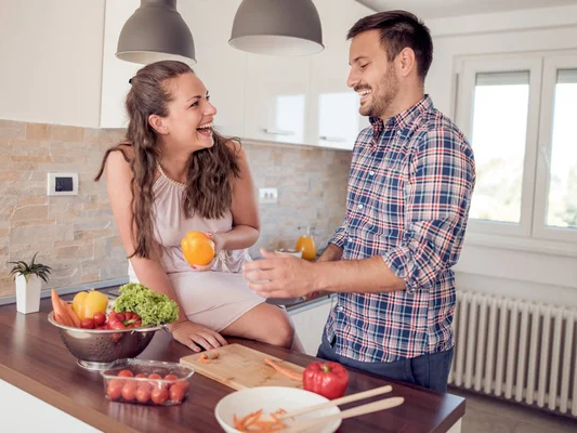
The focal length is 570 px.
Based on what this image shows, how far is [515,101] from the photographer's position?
372 cm

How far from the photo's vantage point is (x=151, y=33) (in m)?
1.80

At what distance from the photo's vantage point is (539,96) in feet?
11.8

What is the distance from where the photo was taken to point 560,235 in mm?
3558

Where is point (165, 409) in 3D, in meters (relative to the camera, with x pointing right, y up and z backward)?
(-0.27, -0.42, -1.24)

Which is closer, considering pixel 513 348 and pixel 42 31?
pixel 42 31

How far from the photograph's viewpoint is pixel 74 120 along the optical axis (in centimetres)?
225

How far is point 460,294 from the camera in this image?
3.75 metres

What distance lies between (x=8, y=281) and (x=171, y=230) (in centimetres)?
73

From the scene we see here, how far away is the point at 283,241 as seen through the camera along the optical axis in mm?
3467

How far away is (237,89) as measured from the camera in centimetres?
247

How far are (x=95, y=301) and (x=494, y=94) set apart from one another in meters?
3.15

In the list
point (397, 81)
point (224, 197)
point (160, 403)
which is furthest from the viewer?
point (224, 197)

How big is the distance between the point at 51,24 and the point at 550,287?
10.3 ft

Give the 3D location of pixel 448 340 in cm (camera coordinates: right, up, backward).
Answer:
(46, -36, -164)

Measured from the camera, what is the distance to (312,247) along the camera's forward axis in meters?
3.36

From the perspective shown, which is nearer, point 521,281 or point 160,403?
point 160,403

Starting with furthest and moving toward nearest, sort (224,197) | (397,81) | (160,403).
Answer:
(224,197) > (397,81) > (160,403)

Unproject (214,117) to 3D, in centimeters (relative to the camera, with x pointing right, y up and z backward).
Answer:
(-30, 41, -235)

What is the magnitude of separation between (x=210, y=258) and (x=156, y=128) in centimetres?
55

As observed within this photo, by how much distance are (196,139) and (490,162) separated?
260 cm

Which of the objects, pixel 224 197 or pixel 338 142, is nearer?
pixel 224 197

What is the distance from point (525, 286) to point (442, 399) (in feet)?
8.41
